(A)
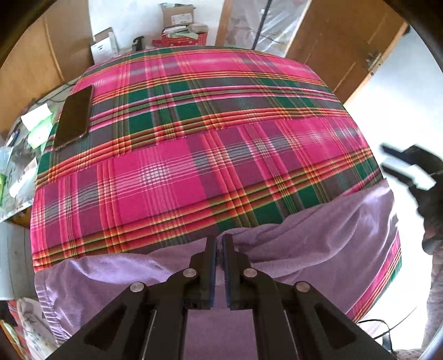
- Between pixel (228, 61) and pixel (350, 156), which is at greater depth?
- Pixel (228, 61).
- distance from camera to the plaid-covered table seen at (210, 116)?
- ~9.8 in.
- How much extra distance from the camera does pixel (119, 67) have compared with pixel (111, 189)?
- ~3.6 in.
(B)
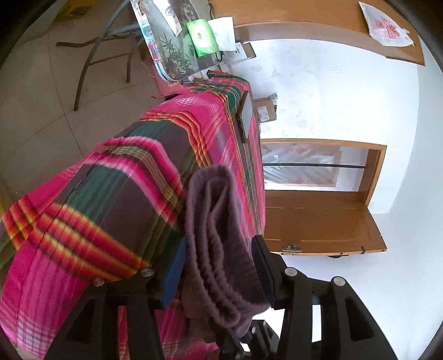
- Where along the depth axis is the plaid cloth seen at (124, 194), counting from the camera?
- ~3.5 in.
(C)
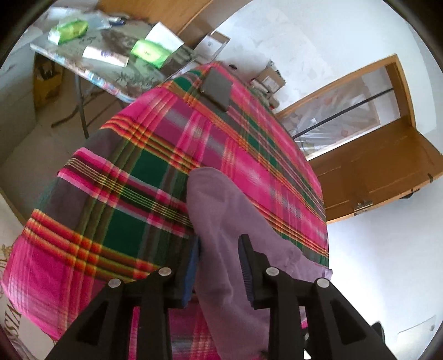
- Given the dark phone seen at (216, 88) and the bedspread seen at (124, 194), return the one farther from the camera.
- The dark phone.
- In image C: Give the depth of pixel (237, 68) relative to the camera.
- ~47.5 in.
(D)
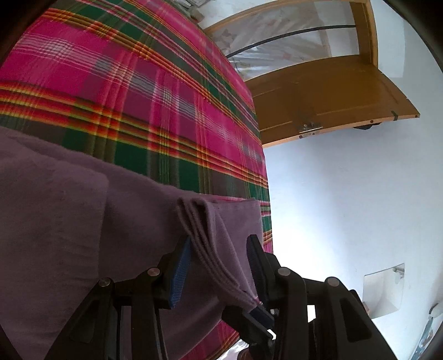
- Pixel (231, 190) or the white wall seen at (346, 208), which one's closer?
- Pixel (231, 190).
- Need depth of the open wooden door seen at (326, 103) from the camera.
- ~37.3 in.
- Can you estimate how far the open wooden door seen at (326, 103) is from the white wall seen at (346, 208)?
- ~32.7 in.
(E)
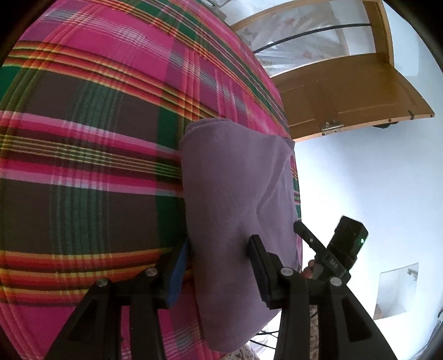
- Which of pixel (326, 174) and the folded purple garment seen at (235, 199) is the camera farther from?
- Pixel (326, 174).
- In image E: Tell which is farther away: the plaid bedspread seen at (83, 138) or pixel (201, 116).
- Pixel (201, 116).
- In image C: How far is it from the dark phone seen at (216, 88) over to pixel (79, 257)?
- ~15.4 in.
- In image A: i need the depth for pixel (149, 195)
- ~7.5 in.
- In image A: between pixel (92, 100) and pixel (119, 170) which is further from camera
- Pixel (92, 100).
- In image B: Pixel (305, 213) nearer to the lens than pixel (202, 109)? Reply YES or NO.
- NO.
